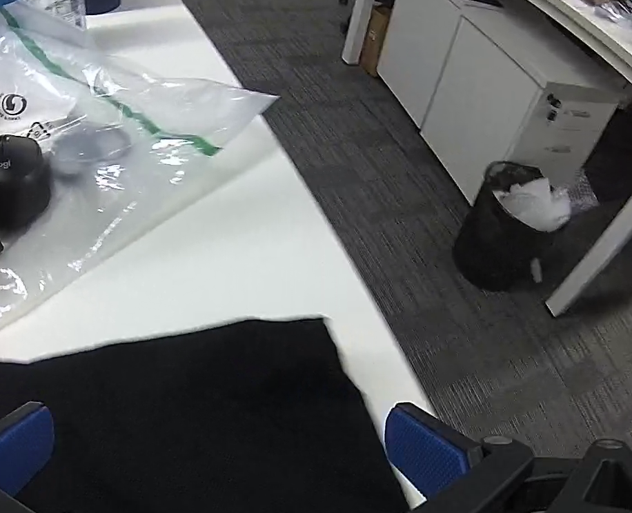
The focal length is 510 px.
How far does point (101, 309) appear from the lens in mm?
296

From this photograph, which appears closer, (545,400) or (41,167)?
(41,167)

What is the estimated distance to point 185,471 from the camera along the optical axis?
0.733 feet

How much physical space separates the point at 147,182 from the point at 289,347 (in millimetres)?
174

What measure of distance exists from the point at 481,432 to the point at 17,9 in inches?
48.72

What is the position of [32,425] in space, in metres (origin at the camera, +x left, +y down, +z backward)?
(0.068, 0.041, -0.107)

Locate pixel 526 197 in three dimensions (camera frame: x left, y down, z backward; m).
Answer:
(-0.582, -0.166, -1.327)

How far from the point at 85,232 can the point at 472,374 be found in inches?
45.17

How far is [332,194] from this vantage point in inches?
62.00

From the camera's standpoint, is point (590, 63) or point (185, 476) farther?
point (590, 63)

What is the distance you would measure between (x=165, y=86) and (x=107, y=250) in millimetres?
177

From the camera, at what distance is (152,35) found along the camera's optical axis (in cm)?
51.8

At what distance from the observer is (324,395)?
259mm

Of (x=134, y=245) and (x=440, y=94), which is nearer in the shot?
(x=134, y=245)

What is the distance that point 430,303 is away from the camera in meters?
1.39

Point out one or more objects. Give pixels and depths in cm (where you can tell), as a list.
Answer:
- clear plastic bag [72,114]
- black mouse [7,172]: 30.7 cm

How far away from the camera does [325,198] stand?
155.6cm

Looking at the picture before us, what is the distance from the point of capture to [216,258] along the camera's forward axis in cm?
34.0
